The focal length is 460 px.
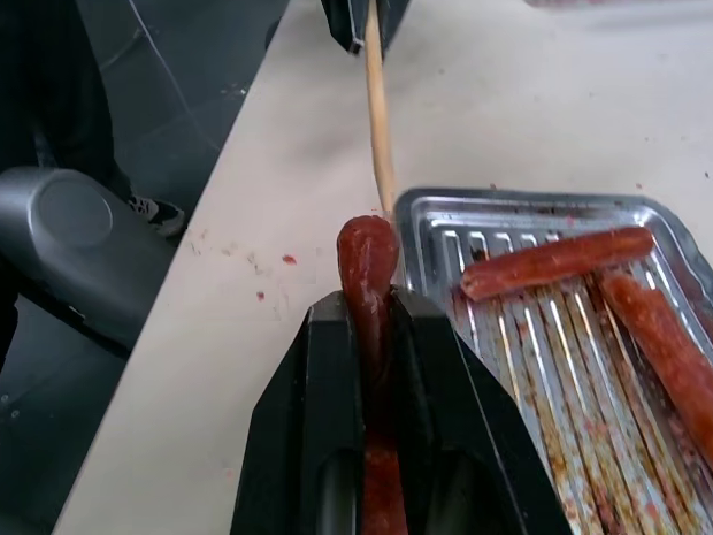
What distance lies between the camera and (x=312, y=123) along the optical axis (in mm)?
248

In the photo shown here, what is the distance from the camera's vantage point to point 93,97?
2.941ft

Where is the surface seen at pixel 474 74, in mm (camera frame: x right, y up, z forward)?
(75, 124, 290)

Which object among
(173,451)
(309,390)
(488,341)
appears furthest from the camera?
(488,341)

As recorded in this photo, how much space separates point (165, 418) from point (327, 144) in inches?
6.02

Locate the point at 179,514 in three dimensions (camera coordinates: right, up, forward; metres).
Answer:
(-0.057, -0.080, 0.144)

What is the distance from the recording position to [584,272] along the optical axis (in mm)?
197

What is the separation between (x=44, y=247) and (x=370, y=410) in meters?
0.330

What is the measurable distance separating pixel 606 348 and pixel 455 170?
0.109 m

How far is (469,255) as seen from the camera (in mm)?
203

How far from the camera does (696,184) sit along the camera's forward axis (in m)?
0.243

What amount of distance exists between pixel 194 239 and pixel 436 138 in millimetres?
139

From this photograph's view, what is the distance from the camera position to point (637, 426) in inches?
6.64

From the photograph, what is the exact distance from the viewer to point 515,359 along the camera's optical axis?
18.0 centimetres

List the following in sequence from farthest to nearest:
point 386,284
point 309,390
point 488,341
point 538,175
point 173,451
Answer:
point 538,175
point 488,341
point 173,451
point 386,284
point 309,390

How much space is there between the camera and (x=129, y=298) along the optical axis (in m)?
0.374

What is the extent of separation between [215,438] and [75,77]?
94.3 cm

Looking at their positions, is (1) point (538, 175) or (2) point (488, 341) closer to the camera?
(2) point (488, 341)

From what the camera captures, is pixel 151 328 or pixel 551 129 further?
pixel 551 129

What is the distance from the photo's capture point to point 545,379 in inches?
6.95

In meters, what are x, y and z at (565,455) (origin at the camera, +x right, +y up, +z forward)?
(0.074, -0.066, 0.161)
